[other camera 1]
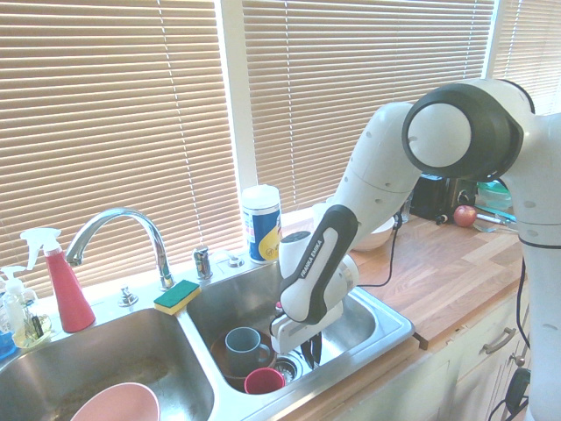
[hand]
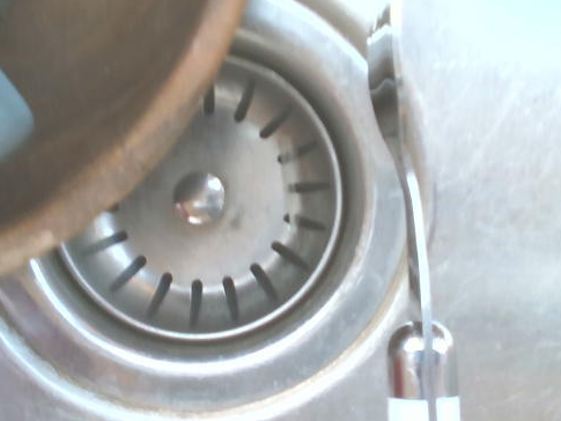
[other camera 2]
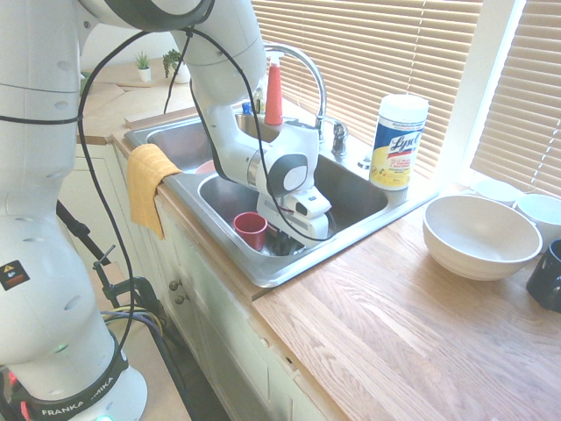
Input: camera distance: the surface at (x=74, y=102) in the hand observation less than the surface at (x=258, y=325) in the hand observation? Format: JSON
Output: {"answer": true}
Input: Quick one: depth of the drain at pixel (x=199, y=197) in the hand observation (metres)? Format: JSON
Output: {"answer_m": 0.199}
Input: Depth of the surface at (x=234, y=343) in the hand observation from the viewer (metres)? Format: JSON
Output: {"answer_m": 0.188}
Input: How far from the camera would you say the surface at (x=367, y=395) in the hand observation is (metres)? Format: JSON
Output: {"answer_m": 0.182}
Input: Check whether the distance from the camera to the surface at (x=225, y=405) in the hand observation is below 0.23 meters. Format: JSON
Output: {"answer": true}
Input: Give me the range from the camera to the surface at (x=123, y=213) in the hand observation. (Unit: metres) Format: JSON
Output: {"answer_m": 0.200}
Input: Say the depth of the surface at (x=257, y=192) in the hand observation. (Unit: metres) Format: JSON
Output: {"answer_m": 0.200}
